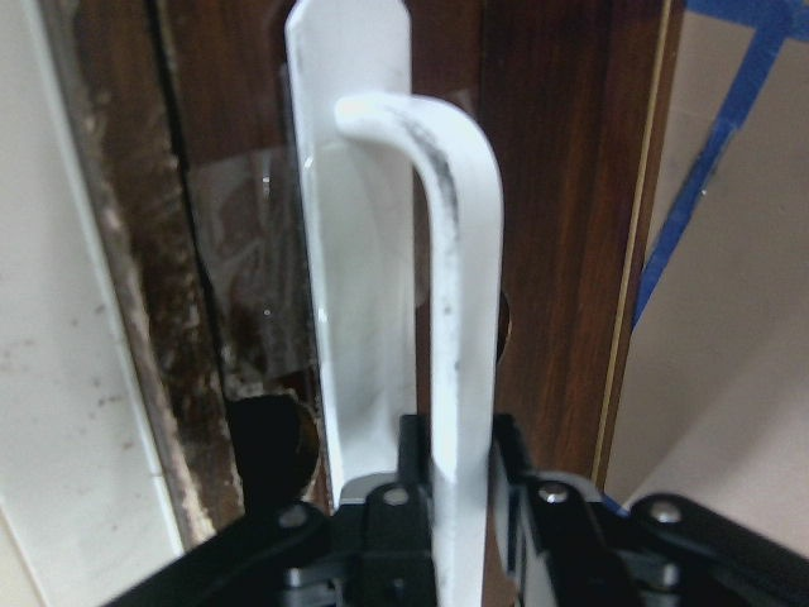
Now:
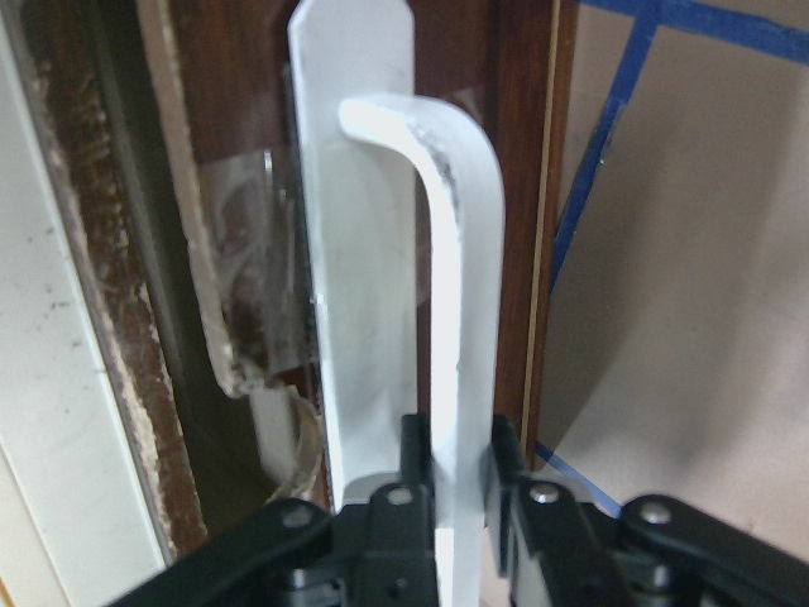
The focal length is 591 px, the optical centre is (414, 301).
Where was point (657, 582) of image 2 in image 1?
on the gripper
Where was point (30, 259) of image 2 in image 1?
[75, 347]
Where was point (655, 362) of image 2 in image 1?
[756, 416]
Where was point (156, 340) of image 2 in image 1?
[226, 436]
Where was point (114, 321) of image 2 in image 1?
[178, 420]
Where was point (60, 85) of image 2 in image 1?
[120, 122]
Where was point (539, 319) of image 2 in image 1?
[617, 363]
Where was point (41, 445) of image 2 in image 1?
[82, 573]
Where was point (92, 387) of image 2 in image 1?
[146, 495]
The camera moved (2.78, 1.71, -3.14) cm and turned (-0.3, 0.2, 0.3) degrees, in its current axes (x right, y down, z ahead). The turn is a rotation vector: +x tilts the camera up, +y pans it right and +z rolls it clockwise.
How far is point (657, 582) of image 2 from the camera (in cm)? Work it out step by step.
Same point in image 1: it moves with the camera, so can't triangulate
Depth by eye ≈ 10.1 cm
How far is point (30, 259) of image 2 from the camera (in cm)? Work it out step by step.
Same point in image 1: (75, 347)
Lens distortion: small
Corrected for the turn = (75, 347) rotated by (0.3, -0.2, -0.3) degrees = (73, 346)
Shift in y = 346 - 259 = 87 px
Pixels from centre = 346 - 301 = 45 px
Depth = (focal length * move down - pixels from centre * move ahead) / shift = (591 * 1.71 - 45 * (-3.14)) / 87 = (1010.61 - (-141.3)) / 87 = 1151.91 / 87 = 13.2 cm
